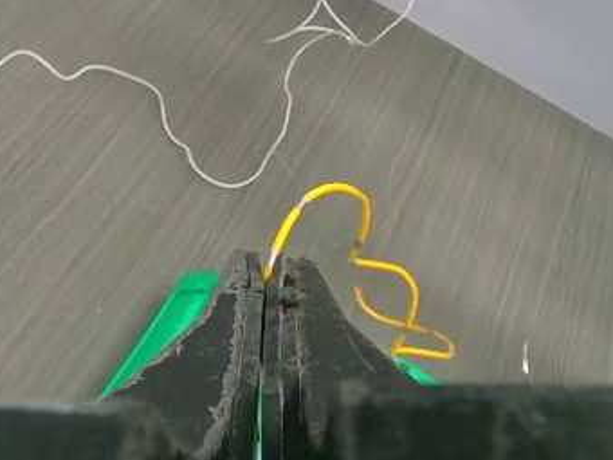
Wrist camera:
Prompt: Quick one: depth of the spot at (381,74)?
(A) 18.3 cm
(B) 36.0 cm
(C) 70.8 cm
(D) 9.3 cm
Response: C

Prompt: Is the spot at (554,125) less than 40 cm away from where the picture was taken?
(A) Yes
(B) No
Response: B

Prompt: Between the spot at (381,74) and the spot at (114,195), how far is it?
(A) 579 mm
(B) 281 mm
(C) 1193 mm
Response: B

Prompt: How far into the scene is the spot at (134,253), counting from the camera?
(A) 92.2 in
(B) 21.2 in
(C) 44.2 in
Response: B

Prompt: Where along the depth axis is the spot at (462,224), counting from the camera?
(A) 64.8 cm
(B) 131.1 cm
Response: A

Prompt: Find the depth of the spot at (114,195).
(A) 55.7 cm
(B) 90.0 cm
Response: A

